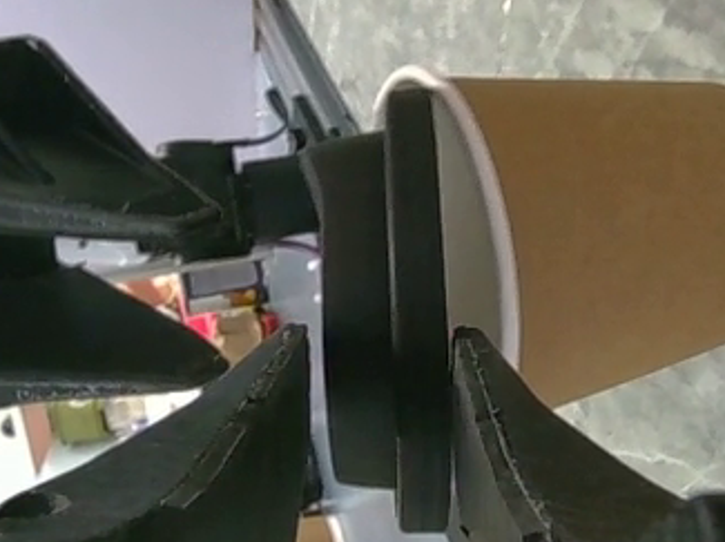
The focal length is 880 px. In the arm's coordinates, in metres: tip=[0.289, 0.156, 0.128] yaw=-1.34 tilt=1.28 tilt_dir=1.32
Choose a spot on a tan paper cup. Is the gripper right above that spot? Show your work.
Tan paper cup: at (634, 224)
Where the gripper would land: (569, 312)
Gap right in the image ≈ -0.007 m (as if seen from straight overhead; perspective puts the point's pixel right of the landing spot)
Gap up in the image ≈ 0.012 m
Image right, in the arm's axes = (cos(yaw), sin(yaw)) = (cos(-1.34), sin(-1.34)) = (0.229, -0.973)
Image up, in the arm's axes = (-sin(yaw), cos(yaw)) = (0.973, 0.229)
Move = gap right × image right + gap up × image up = -0.007 × (0.229, -0.973) + 0.012 × (0.973, 0.229) = (0.010, 0.010) m
Target = tip + move = (0.289, 0.156) + (0.010, 0.010) = (0.299, 0.166) m
Length of the move = √(0.010² + 0.010²) = 0.014 m
Lined up (within 0.02 m)? 0.014 < 0.02, so yes
